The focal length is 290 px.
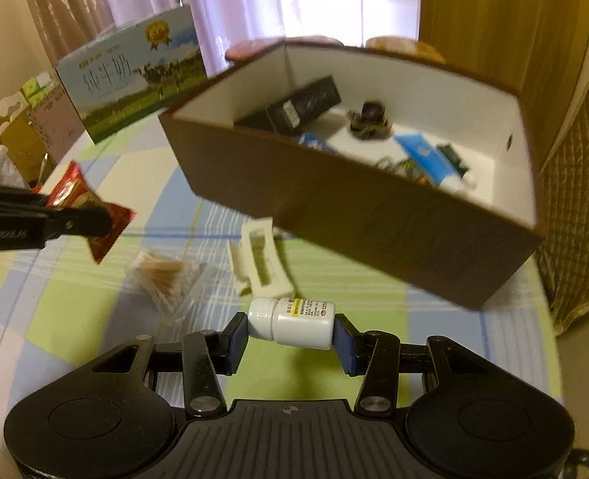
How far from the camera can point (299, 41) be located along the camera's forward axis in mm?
359

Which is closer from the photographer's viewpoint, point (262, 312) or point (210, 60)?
point (262, 312)

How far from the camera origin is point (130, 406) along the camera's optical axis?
0.048 m

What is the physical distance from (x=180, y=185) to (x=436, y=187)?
1.037ft

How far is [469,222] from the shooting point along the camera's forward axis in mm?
158

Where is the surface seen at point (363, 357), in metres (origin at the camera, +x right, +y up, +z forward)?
(0.024, -0.041, 0.094)

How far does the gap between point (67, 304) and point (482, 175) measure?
21.62 inches

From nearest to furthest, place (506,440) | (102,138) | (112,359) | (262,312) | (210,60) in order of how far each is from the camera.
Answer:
1. (506,440)
2. (112,359)
3. (262,312)
4. (102,138)
5. (210,60)

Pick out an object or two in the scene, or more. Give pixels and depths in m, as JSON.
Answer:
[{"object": "white plastic clip", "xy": [261, 259], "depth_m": 0.255}, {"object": "brown box", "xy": [368, 214], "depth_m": 0.207}, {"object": "blue tube", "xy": [430, 160], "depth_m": 0.317}, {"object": "white pill bottle", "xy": [294, 322], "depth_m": 0.133}, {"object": "black carton", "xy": [290, 105], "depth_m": 0.319}]

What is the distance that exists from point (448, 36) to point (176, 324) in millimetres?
703

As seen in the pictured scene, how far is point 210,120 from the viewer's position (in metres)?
0.319

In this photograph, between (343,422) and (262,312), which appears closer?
(343,422)

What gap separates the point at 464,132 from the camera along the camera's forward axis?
0.333m

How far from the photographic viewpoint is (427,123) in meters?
0.357

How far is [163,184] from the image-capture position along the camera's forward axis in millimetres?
369

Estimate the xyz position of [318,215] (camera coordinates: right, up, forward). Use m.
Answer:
(0.020, 0.020, 0.245)

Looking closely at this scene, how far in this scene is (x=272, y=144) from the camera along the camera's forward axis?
0.203 m

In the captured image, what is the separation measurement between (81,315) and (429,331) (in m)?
0.364
